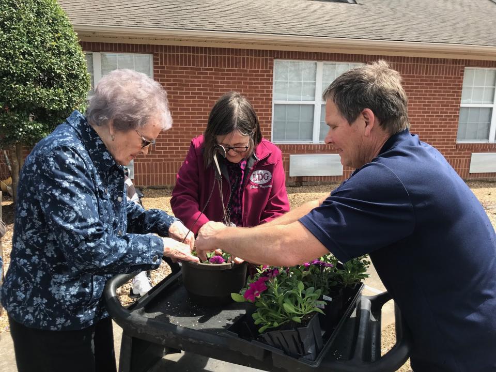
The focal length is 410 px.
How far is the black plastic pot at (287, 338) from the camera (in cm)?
131.9
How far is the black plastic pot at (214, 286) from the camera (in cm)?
164.7
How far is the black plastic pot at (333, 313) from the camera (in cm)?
155.6
